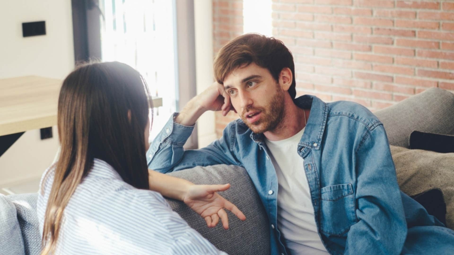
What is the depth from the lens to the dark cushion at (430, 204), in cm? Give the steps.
Edge pixels: (413, 195), (446, 226)
Real size across the view ≈ 12.1 cm
Size in the image = √((446 − 413)² + (226 − 195)²) = 45 px
Focal length ≈ 940 px
Depth = focal length × real size / size in the image = 940 × 12.1 / 45 = 252.8 cm
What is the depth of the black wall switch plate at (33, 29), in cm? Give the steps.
Edge pixels: (22, 30), (45, 28)
Real size across the view ≈ 10.2 cm
Size in the image = √((45 − 22)² + (30 − 28)²) = 23 px
Depth = focal length × real size / size in the image = 940 × 10.2 / 23 = 416.9 cm
